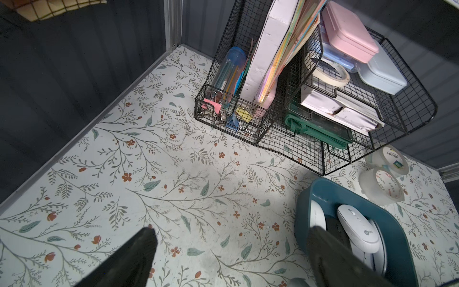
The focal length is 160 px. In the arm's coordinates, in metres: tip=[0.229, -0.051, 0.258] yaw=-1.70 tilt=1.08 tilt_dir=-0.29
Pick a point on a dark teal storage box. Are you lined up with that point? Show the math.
Dark teal storage box: at (324, 191)
Where the gripper would land if it went straight down: (191, 250)
Offset right in the picture ≈ 0.312 m
Offset up in the picture ≈ 0.117 m
Picture right, in the arm's axes = (cos(yaw), sin(yaw)) = (cos(-1.70), sin(-1.70)) = (-0.129, -0.992)
Picture up, in the arm's axes = (-sin(yaw), cos(yaw)) = (0.992, -0.129)
Move = offset right * picture right + offset up * picture up = 0.312 * (-0.129, -0.992) + 0.117 * (0.992, -0.129) = (0.076, -0.325) m
New position = tip + move = (0.229, -0.051) + (0.076, -0.325) = (0.305, -0.376) m
Length of the move = sqrt(0.076^2 + (-0.325)^2) = 0.334 m
Lined up (within 0.02 m)? 0.334 >= 0.02, so no
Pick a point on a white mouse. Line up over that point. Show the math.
White mouse: at (362, 233)
Where the gripper would land if it went straight down: (191, 250)
Offset right in the picture ≈ 0.353 m
Offset up in the picture ≈ 0.028 m
Picture right, in the arm's axes = (cos(yaw), sin(yaw)) = (cos(-1.70), sin(-1.70)) = (-0.129, -0.992)
Picture up, in the arm's axes = (-sin(yaw), cos(yaw)) = (0.992, -0.129)
Move = offset right * picture right + offset up * picture up = 0.353 * (-0.129, -0.992) + 0.028 * (0.992, -0.129) = (-0.018, -0.354) m
New position = tip + move = (0.229, -0.051) + (-0.018, -0.354) = (0.211, -0.405) m
Length of the move = sqrt((-0.018)^2 + (-0.354)^2) = 0.354 m
Lined up before the move (within 0.02 m)? 0.354 >= 0.02, so no
